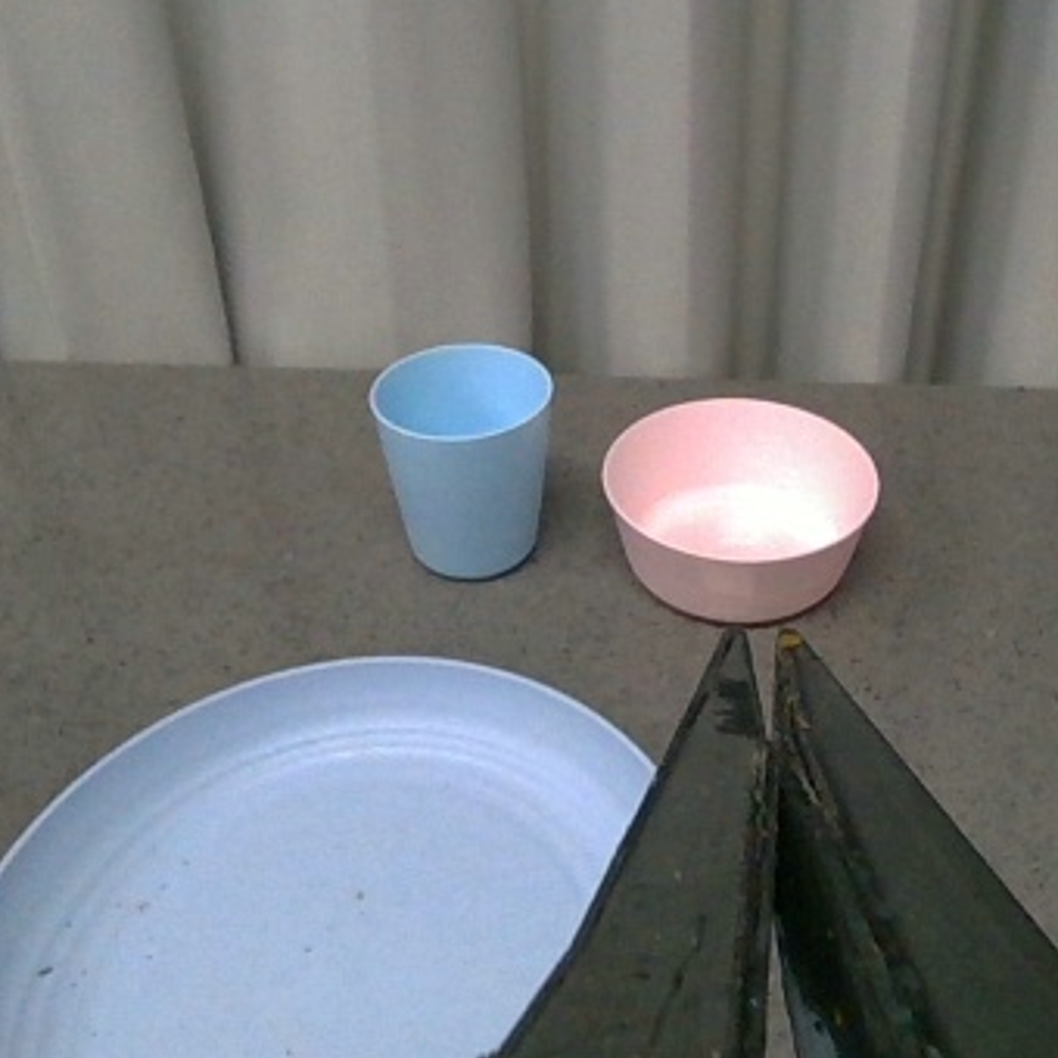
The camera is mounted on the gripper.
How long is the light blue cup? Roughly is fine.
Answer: 4 in
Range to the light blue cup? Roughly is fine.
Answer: 23 in
